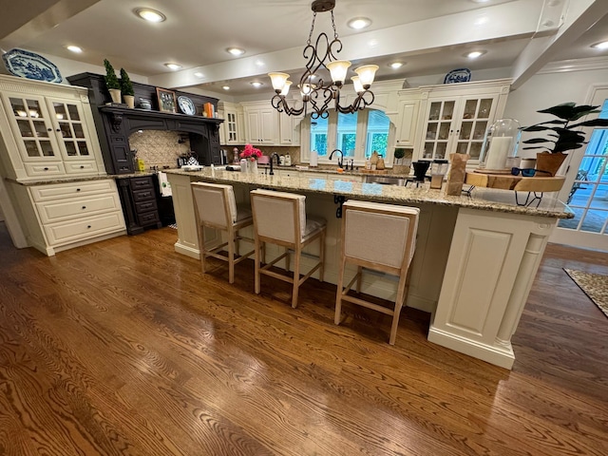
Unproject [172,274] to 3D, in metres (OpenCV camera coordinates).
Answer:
(-1.39, 0.49, 2.55)

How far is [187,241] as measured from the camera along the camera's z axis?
2.97 m

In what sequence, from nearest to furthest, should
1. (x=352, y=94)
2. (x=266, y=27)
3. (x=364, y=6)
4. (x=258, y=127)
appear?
1. (x=364, y=6)
2. (x=266, y=27)
3. (x=352, y=94)
4. (x=258, y=127)

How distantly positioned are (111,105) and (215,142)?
178 cm

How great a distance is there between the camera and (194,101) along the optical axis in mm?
4383

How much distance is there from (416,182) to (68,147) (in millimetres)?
4205

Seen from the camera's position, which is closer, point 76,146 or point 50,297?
point 50,297

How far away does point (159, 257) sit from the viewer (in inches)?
115

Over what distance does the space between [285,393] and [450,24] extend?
3.29 m

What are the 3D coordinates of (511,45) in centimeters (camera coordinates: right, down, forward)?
(229, -202, 266)

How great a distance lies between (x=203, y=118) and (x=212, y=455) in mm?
4644

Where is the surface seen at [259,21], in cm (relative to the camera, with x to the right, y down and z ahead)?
(-44, -203, 238)

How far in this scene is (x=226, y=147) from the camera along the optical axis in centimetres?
586

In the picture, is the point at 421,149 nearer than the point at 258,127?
Yes

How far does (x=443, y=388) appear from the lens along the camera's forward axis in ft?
4.62

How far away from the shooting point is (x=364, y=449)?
3.67 feet

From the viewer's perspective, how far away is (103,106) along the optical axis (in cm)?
311

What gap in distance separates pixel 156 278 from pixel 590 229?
588 centimetres

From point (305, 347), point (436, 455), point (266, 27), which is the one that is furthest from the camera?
point (266, 27)

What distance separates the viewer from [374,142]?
4590mm

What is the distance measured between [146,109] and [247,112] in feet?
7.34

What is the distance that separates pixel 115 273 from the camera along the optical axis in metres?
2.55

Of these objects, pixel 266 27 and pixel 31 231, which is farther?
pixel 31 231
